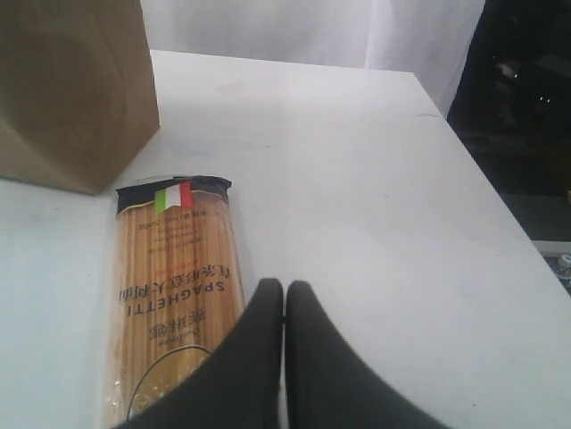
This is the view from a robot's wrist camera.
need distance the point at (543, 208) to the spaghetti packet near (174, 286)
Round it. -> 162 cm
